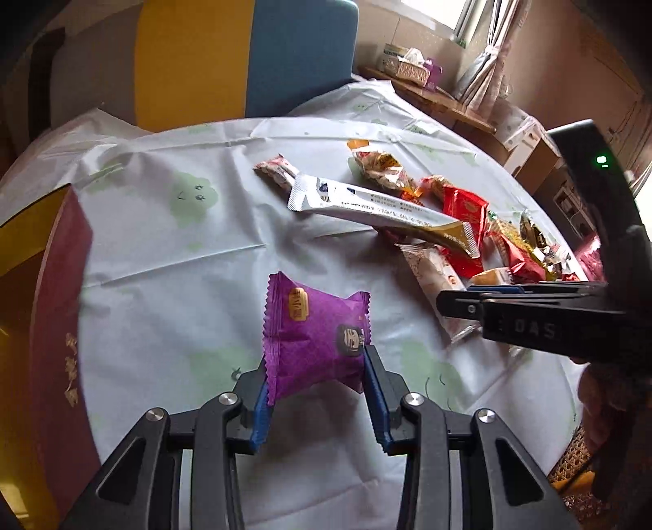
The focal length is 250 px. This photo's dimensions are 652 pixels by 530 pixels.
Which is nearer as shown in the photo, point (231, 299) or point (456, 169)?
point (231, 299)

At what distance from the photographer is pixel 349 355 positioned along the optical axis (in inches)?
3.98

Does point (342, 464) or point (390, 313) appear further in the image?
point (390, 313)

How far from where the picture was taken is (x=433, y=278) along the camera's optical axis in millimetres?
170

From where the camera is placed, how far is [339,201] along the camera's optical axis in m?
0.187

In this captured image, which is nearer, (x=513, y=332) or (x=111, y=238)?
(x=513, y=332)

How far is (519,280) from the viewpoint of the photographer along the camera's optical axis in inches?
7.61

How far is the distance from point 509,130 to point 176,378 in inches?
70.73

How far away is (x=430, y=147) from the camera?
0.372 m

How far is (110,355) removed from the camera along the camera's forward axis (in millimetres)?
107

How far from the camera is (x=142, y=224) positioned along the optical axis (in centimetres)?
16.2

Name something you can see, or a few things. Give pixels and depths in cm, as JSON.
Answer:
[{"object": "purple packet", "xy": [314, 334], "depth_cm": 9.7}]

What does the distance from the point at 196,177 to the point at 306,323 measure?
19.2 cm

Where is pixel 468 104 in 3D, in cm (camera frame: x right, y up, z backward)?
(86.3, 104.6, -98.2)

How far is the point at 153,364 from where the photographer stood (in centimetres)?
11.5

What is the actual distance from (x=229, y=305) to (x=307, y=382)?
0.078m

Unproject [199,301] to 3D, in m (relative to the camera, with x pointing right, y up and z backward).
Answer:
(-0.075, -0.010, -0.143)

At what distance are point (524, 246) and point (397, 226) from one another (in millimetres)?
217
